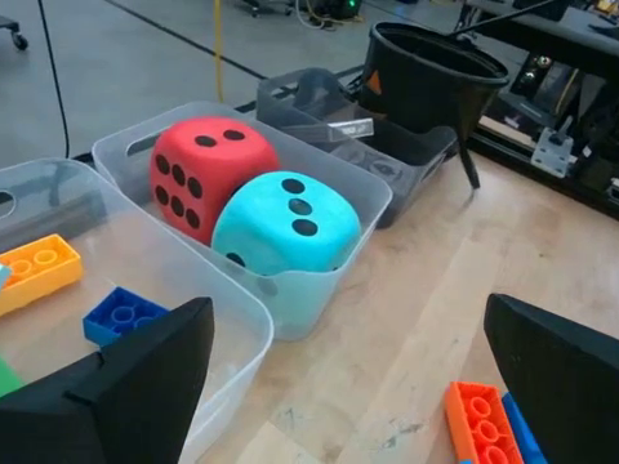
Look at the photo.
1. Would lifting the red die at (212,154) straight up in the picture leave it on the right side of the image?
No
2. If a loop walks image rows from top to bottom, which of the red die at (212,154) or the teal die at (286,230) does it hit last?
The teal die
3. Would nudging the camera leftward bring the red die at (212,154) closer to the middle of the view?
Yes
4. Using screen coordinates where y increases downward, is the dy needed to move a cursor from the red die at (212,154) to the teal die at (286,230) negative or positive?
Positive
